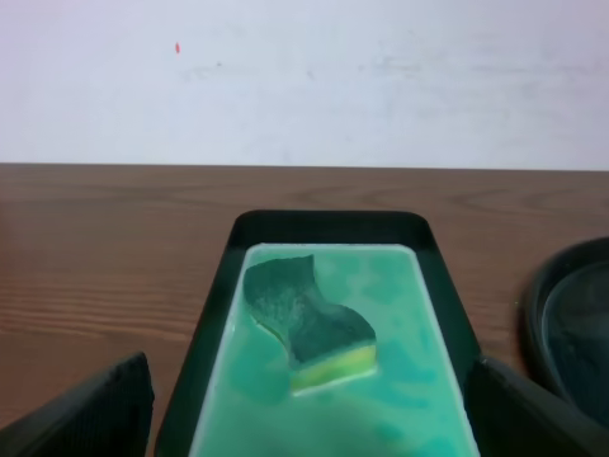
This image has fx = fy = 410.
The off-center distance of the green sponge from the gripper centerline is 1.2cm right.
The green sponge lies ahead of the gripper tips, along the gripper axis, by 14.9cm.
